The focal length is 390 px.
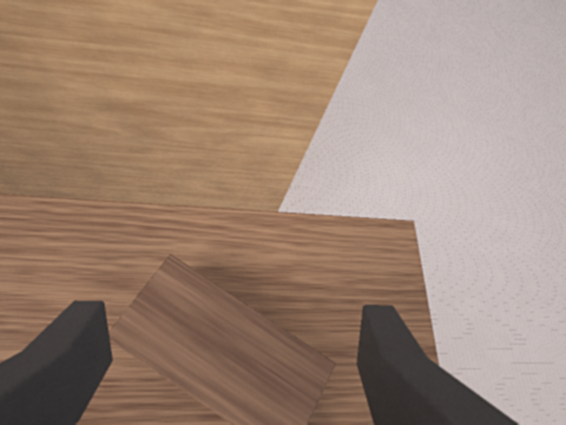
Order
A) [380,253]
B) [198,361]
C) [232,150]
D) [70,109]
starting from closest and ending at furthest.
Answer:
[198,361] < [380,253] < [70,109] < [232,150]

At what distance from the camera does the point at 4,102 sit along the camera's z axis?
567 mm

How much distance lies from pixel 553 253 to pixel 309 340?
159.1cm

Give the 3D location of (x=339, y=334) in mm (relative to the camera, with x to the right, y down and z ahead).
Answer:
(37, 81, 261)

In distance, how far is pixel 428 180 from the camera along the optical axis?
1.52 m

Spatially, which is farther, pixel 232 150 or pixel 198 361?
pixel 232 150

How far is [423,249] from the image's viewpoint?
4.545 feet

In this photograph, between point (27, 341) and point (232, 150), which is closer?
point (27, 341)

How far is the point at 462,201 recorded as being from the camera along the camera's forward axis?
150.8cm

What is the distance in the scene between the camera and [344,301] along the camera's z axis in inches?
10.68

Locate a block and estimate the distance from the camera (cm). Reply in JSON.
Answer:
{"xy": [221, 350], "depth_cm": 19.4}

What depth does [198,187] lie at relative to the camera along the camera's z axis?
0.82 meters

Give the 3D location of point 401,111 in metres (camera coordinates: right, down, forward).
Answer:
(0.490, -0.416, 1.634)

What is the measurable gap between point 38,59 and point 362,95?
1332mm

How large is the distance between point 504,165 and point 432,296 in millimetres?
694

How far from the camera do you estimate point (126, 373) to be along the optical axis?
0.23 m

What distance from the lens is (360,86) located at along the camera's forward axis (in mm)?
1645

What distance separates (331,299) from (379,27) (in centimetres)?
184.5
